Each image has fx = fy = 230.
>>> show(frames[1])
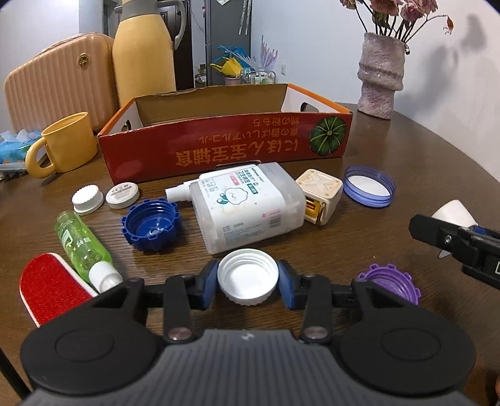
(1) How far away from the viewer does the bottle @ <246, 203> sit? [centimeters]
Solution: Roughly 17.1 cm.
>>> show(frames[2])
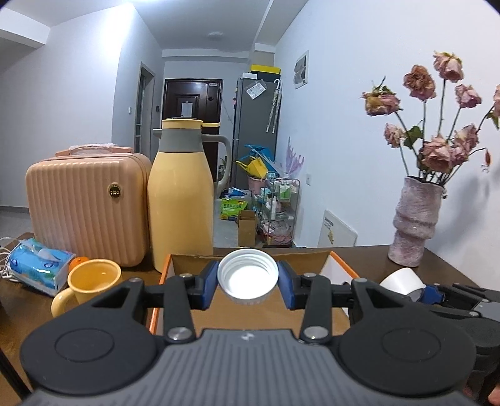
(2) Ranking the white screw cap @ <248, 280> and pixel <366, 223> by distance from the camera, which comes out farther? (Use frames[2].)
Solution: Pixel <366, 223>.
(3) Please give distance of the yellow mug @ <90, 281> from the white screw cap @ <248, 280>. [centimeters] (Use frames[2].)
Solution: Roughly 34.0 cm.
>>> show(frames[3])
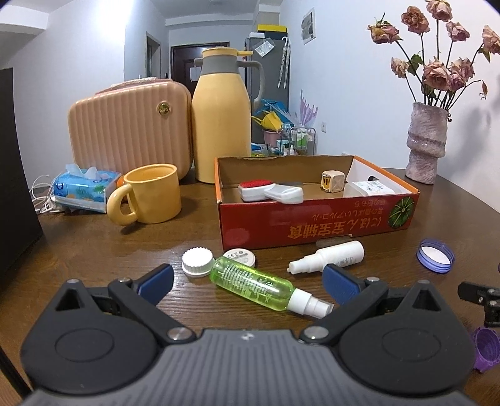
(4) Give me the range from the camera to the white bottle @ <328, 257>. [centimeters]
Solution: Roughly 25.8 cm.
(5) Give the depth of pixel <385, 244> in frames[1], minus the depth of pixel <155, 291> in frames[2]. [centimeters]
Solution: 10.0 cm.
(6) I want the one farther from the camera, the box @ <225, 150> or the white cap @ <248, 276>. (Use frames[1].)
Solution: The box.
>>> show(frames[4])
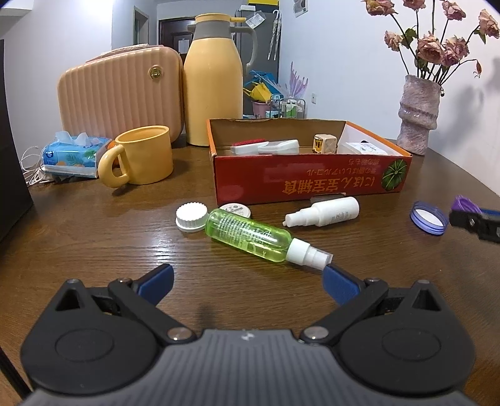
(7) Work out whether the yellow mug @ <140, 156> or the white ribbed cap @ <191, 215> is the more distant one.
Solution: The yellow mug.
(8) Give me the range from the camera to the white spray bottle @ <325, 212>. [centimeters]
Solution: Roughly 26.2 cm.
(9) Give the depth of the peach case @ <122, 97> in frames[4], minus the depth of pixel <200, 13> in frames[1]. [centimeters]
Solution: -268.2 cm.
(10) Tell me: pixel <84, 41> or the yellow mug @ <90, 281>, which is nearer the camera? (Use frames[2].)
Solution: The yellow mug @ <90, 281>.
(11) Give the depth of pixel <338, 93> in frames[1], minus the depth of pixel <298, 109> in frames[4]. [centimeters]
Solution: -90.1 cm.
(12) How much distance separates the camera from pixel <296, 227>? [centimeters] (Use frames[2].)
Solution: Roughly 216.1 cm.
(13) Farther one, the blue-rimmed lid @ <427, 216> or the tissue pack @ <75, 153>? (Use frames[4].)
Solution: The tissue pack.
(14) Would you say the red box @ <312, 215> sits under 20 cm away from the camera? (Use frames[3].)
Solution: No.
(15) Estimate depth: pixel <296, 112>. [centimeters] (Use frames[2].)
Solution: Roughly 222.6 cm.
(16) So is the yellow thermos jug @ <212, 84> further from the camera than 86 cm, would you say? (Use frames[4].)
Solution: No.
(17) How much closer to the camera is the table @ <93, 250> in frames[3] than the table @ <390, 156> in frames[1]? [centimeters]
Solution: 5.1 cm.
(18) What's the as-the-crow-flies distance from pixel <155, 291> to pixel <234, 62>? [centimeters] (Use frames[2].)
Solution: Roughly 493.0 cm.
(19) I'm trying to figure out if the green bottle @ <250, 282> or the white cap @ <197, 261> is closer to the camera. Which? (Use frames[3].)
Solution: The green bottle.
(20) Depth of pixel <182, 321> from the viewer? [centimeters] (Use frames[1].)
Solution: Roughly 6.6 cm.
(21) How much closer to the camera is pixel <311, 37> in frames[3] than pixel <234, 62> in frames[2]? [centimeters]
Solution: 227.5 cm.
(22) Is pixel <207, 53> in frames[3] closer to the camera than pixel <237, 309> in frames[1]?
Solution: No.
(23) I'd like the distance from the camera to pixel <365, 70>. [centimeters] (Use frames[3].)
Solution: Roughly 111.7 cm.
